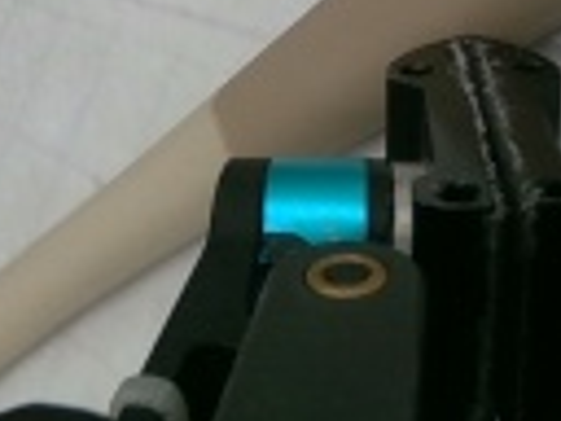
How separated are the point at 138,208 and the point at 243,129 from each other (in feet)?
0.074

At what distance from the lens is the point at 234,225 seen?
0.271 feet

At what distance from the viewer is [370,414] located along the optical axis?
0.054m

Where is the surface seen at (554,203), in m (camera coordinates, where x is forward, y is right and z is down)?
(0.068, 0.020, 0.000)

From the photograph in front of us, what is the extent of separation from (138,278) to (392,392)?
0.314 feet

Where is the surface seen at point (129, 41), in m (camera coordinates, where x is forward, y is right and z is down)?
(0.165, -0.026, -0.029)

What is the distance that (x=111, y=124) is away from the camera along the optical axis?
163mm

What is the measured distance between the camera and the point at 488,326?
7.2 centimetres

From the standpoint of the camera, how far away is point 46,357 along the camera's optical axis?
16.0 centimetres

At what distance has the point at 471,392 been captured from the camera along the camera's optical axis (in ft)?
0.242

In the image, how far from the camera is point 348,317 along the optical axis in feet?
0.201

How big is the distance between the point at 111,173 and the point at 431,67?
8.1 centimetres

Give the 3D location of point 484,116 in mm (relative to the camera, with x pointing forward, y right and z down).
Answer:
(82, 18, -8)

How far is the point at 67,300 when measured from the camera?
0.149 metres

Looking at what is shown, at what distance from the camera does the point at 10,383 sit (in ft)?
0.543

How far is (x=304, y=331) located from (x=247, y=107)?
0.187 ft
